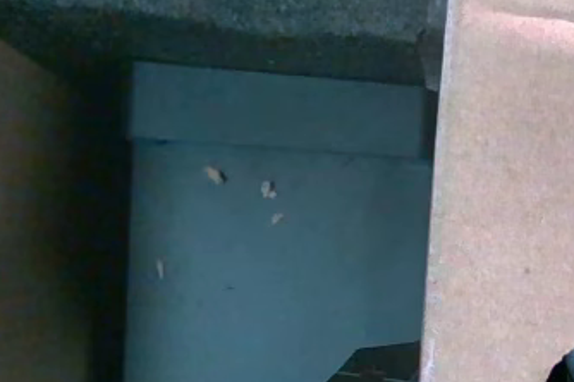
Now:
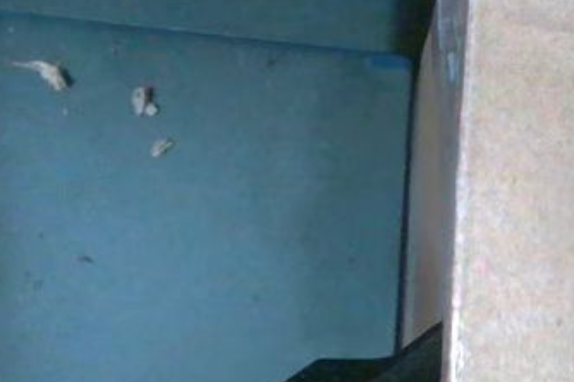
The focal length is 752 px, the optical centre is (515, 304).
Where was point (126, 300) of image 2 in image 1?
[253, 313]
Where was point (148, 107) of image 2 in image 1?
[270, 193]
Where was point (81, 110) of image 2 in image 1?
[231, 196]
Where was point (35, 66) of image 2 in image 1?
[205, 170]
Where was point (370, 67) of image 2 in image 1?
[406, 165]
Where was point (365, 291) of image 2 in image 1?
[403, 307]
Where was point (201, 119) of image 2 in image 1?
[303, 200]
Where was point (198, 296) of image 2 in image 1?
[298, 311]
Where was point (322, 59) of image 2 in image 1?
[376, 161]
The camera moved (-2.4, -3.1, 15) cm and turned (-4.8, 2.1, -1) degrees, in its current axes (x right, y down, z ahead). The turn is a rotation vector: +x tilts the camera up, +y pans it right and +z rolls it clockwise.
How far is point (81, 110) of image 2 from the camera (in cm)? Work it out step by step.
Match in image 1: (231, 196)
Lens distortion: small
Without the rotation = (231, 196) rotated by (4.8, -2.1, 1) degrees = (197, 123)
Shift in x = 197 - 81 = 116 px
Pixels from centre = 197 - 515 = -318 px
Depth = (focal length · move right - pixels from centre · move ahead) / shift = (752 · (-2.4) - (-318) · 15) / 116 = (-1804.8 - (-4770)) / 116 = 2965.2 / 116 = 25.6 cm
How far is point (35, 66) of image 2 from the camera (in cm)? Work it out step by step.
Match in image 1: (205, 170)
Lens distortion: too large to triangulate
Depth by eye ≈ 24.7 cm
